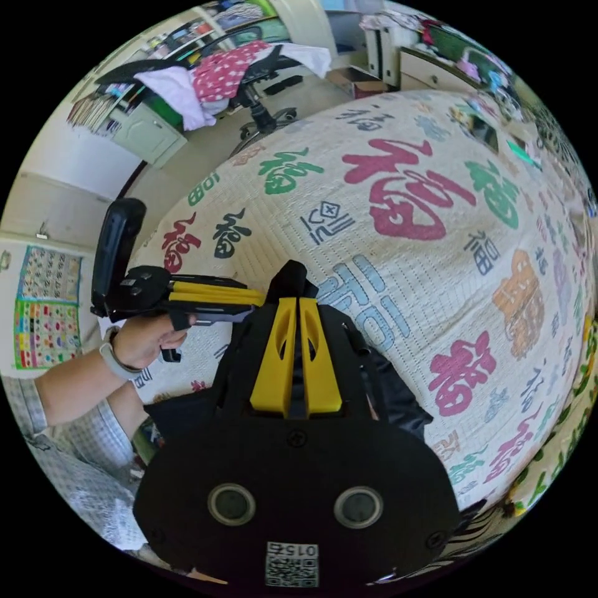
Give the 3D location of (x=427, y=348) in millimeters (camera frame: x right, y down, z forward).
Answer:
(245, 87, 281)

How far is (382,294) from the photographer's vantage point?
295 millimetres

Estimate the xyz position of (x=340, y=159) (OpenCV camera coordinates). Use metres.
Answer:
(0.097, -0.351, 0.337)

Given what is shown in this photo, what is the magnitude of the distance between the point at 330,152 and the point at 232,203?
284mm

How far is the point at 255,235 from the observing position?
367 millimetres

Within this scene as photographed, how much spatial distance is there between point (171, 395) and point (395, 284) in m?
0.70

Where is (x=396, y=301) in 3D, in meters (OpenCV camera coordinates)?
(0.173, -0.003, 0.290)

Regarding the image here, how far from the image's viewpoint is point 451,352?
0.27m

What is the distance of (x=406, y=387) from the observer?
0.28 metres

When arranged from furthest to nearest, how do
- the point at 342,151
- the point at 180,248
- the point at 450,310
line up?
the point at 180,248 > the point at 342,151 > the point at 450,310

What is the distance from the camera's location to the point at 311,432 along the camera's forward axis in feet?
0.15

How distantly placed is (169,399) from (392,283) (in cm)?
71.6

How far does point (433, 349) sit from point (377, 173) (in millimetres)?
400

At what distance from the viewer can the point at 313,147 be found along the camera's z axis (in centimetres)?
35.3

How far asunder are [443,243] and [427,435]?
42.1 cm

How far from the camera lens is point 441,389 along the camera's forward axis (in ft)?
0.89

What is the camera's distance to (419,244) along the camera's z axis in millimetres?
282

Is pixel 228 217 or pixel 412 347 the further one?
pixel 228 217

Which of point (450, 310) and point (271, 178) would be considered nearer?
point (450, 310)

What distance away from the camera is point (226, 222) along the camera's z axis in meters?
0.39

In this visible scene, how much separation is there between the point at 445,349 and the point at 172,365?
710mm

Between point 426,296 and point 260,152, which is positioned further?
point 260,152

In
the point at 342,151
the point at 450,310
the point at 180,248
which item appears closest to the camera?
the point at 450,310
